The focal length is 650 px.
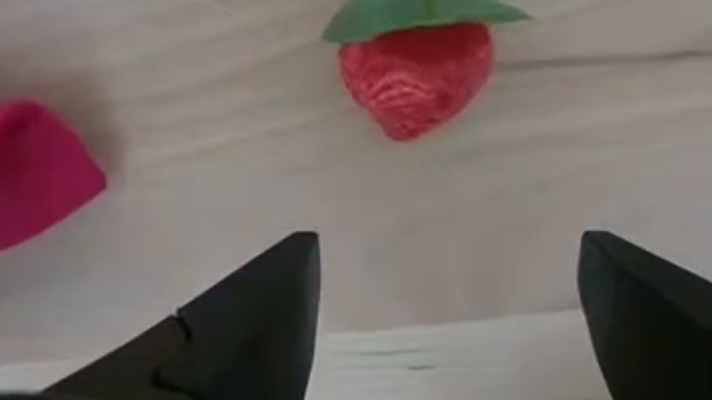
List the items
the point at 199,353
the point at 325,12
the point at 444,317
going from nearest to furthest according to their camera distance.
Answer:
the point at 199,353 < the point at 325,12 < the point at 444,317

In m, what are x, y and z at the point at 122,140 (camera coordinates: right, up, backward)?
(-0.055, 0.014, -0.155)

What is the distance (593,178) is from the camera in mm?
161

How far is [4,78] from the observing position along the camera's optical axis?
5.87 inches

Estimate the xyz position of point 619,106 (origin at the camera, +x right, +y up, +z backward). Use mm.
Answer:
(65, 23, -154)

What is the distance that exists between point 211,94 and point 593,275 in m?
0.10

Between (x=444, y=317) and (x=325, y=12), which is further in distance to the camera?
(x=444, y=317)

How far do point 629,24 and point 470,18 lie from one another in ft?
0.16

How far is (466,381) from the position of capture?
18.3 centimetres

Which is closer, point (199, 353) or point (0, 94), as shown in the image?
point (199, 353)

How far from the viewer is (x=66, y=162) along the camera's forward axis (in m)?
0.14

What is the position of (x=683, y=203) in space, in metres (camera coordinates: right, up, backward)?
(0.086, -0.001, -0.164)

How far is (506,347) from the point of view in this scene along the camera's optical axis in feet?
0.59

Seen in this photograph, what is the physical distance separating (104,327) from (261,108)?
7.2cm

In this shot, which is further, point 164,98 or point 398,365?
point 398,365

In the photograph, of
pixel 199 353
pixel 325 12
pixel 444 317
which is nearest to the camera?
pixel 199 353

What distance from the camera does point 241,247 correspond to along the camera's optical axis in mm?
166

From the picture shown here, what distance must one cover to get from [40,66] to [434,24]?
0.09 metres

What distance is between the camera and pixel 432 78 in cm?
12.1

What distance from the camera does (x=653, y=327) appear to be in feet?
0.27

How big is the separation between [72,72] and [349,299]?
0.09m

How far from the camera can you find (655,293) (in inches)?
3.14

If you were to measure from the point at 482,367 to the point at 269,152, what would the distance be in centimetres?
8.4
